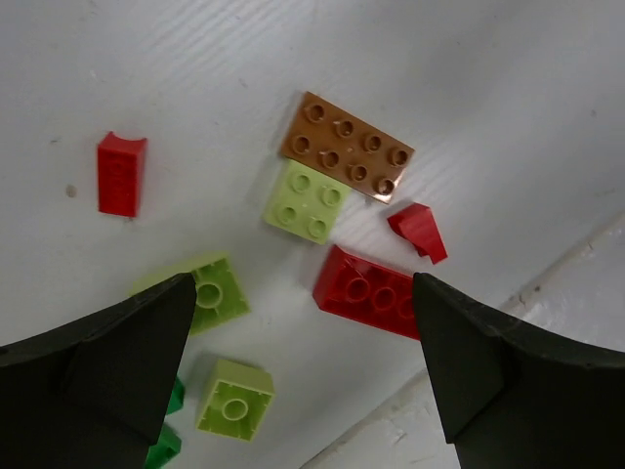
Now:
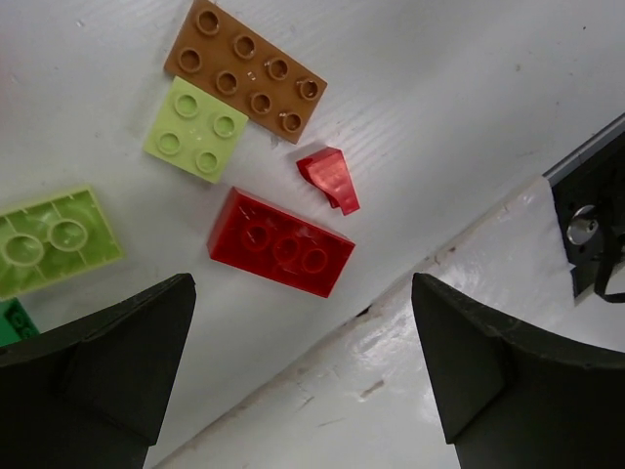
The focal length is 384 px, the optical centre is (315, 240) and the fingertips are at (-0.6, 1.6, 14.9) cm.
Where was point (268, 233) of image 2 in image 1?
[368, 285]
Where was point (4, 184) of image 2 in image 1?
[157, 254]
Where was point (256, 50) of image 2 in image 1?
[354, 130]
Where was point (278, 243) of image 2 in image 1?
[377, 293]
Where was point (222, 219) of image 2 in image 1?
[328, 275]
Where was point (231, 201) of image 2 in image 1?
[335, 259]
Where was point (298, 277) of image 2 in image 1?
[394, 323]
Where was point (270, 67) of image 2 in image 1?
[367, 143]
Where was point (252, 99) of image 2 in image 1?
[351, 170]
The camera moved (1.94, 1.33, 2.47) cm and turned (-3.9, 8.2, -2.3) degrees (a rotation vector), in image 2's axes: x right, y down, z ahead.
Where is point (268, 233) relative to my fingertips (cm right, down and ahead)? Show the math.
Match in image 1: (368, 285)
Lens distortion: small
Corrected for the turn = (368, 285) rotated by (3.9, -8.2, 2.3) degrees = (311, 259)
Shift in x = 311 - 268 = 43 px
Pixels from centre = 311 - 315 = -4 px
Depth = (focal length * move right - pixels from centre * move ahead) / shift = (384 * 1.94 - (-4) * 2.47) / 43 = (744.96 - (-9.88)) / 43 = 754.84 / 43 = 17.6 cm
Right of the camera = (x - centre x) * depth / focal length = (268 - 315) * 17.6 / 384 = -2.2 cm
Down from the camera = (y - centre y) * depth / focal length = (233 - 240) * 17.6 / 384 = -0.3 cm
Offset = (right, down, depth) - fingertips = (-2.2, -0.3, 17.6) - (-0.6, 1.6, 14.9) = (-1.6, -1.9, 2.7) cm
Would closing now pinch that exact spot? no
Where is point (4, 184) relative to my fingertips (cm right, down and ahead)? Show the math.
Match in image 1: (157, 254)
Lens distortion: small
Corrected for the turn = (157, 254) rotated by (3.9, -8.2, 2.3) degrees = (88, 220)
Shift in x = 88 - 4 = 84 px
Pixels from centre = 88 - 315 = -227 px
Depth = (focal length * move right - pixels from centre * move ahead) / shift = (384 * 1.94 - (-227) * 2.47) / 84 = (744.96 - (-560.69)) / 84 = 1305.65 / 84 = 15.5 cm
Right of the camera: about -12.7 cm
Down from the camera: about -2.3 cm
Offset = (right, down, depth) - fingertips = (-12.7, -2.3, 15.5) - (-0.6, 1.6, 14.9) = (-12.1, -3.9, 0.6) cm
Would closing now pinch that exact spot? no
